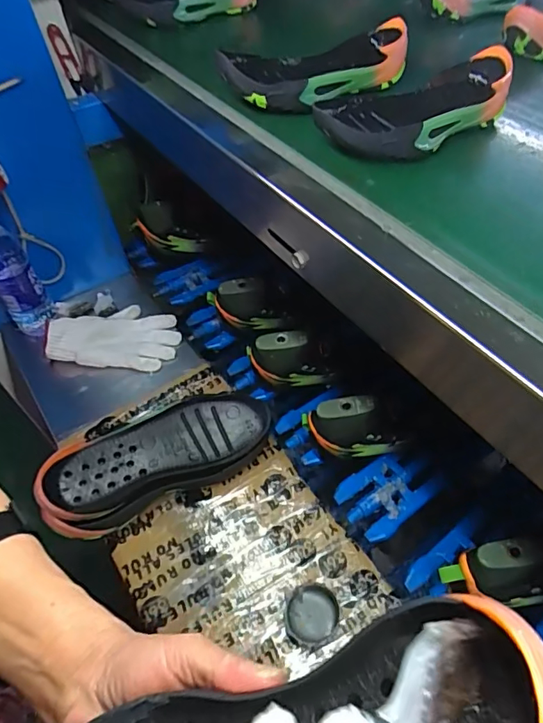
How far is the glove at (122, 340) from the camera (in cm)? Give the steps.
Opposite edges: (46, 332), (180, 344)
Physical size ≈ 22.0 cm
Size in the image = √((180 − 46)² + (344 − 332)²) = 135 px
Focal length ≈ 490 px
Depth = focal length × physical size ÷ size in the image = 490 × 22.0 ÷ 135 = 79.9 cm
